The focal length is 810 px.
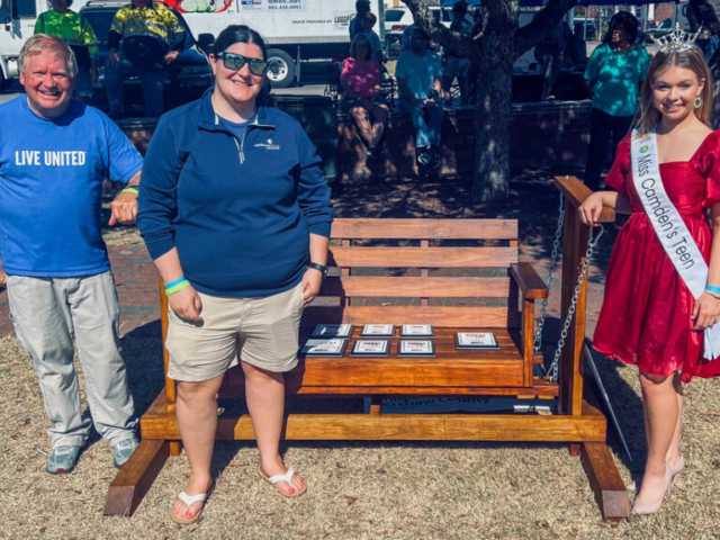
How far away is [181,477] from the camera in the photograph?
12.8 feet

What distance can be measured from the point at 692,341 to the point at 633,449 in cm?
109

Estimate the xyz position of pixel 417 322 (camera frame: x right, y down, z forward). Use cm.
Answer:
(33, 29, 456)

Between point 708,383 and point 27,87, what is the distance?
13.0 ft

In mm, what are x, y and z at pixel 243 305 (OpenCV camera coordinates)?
(-477, 145, 3318)

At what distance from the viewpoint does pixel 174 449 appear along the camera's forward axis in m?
4.04

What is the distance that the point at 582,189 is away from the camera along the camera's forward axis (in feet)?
12.5

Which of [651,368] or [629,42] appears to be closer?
[651,368]

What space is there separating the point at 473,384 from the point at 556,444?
0.64 metres

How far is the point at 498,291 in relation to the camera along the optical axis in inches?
177

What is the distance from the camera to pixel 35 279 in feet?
11.9

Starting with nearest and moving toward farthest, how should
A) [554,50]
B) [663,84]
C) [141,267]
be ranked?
[663,84] < [141,267] < [554,50]

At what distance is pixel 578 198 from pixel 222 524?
2.13 metres

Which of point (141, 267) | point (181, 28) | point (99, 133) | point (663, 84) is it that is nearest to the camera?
point (663, 84)

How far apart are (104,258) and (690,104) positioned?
2.60 meters

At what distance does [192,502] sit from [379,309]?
156 cm

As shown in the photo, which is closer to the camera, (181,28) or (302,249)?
(302,249)

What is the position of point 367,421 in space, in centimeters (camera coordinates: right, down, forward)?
(4, 73, 393)

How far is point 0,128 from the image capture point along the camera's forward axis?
3.54 m

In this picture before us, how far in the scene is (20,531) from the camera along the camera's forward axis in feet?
11.5

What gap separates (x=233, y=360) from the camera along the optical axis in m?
3.53

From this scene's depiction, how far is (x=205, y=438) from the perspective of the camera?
3.53 meters

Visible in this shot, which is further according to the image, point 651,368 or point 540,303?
point 540,303
